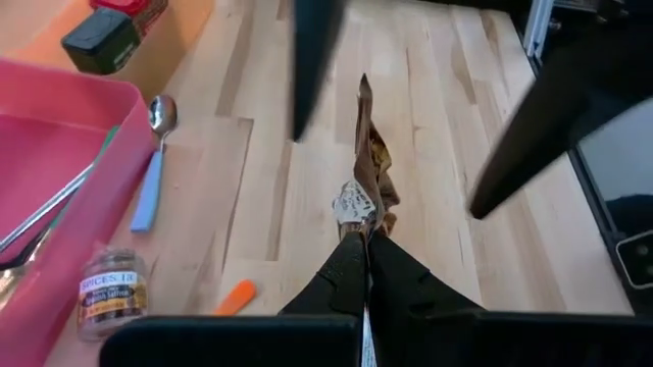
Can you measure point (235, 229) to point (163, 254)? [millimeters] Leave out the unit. 61
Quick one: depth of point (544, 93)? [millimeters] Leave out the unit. 119
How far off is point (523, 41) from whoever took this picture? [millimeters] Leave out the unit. 486
